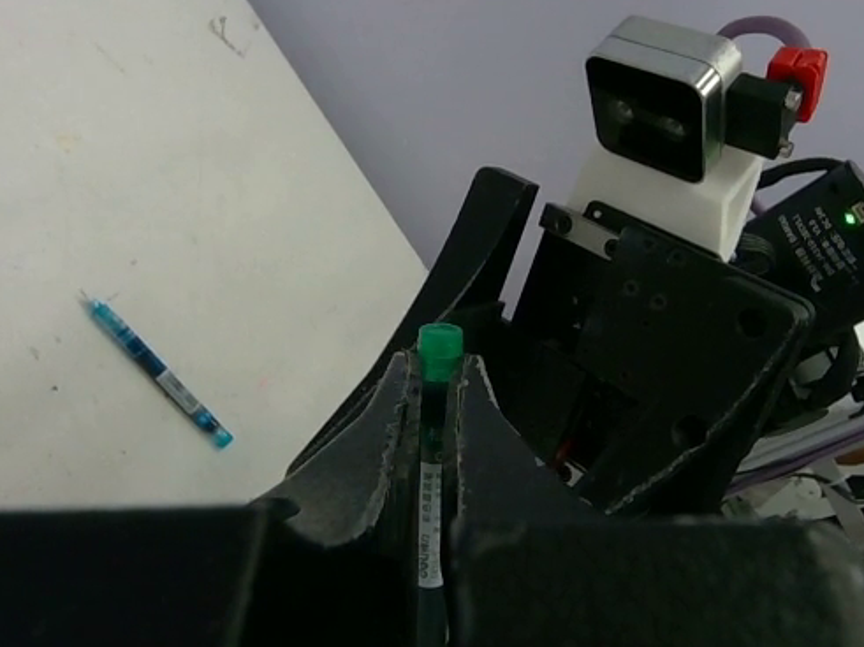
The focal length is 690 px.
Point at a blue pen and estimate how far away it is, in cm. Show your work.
Pixel: (104, 315)
Endpoints: (89, 299), (226, 443)
Span in pixels = √((226 - 89)² + (443 - 299)²) = 199 px
Actual span ≈ 11.5 cm
Depth = focal length · actual span / span in pixels = 690 · 11.5 / 199 = 39.9 cm
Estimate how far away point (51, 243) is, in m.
0.38
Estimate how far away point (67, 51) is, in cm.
46.7
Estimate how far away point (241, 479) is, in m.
0.42
